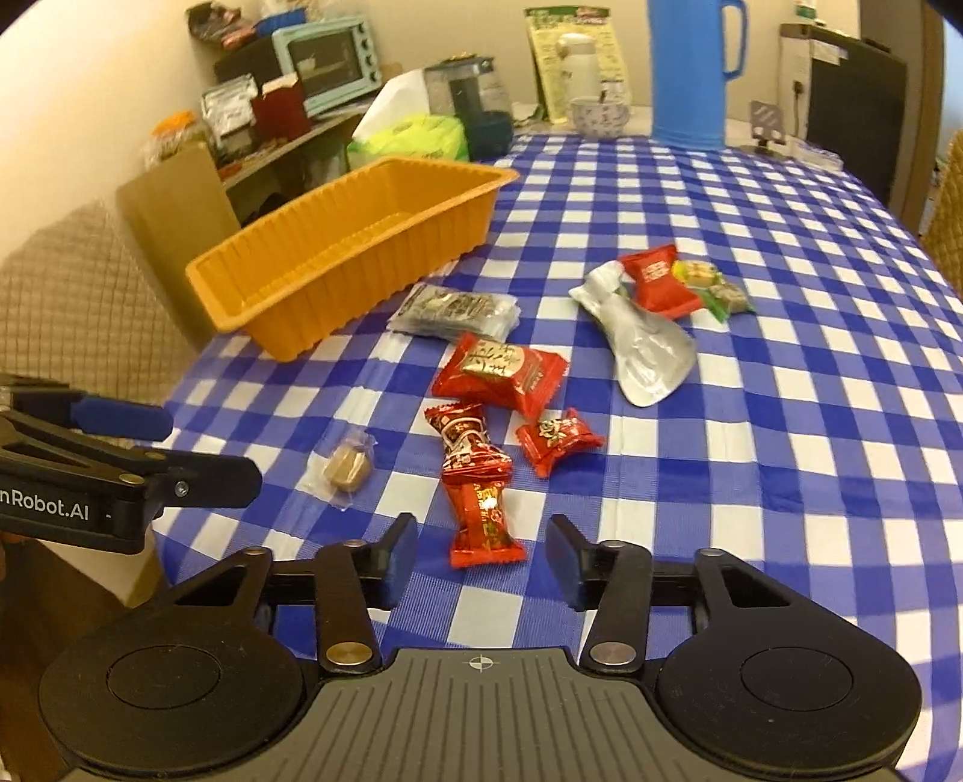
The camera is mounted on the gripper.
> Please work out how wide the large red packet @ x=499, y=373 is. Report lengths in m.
Probably around 0.035 m.
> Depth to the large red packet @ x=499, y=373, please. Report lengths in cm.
That's 23.8 cm.
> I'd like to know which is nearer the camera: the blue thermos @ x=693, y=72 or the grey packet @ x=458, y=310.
The grey packet is in front.
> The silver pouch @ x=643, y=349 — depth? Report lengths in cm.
Somewhere near 25.2 cm.
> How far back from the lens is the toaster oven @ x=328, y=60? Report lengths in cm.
About 98.3 cm.
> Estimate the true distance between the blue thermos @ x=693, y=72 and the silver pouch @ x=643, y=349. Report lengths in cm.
About 56.9 cm apart.
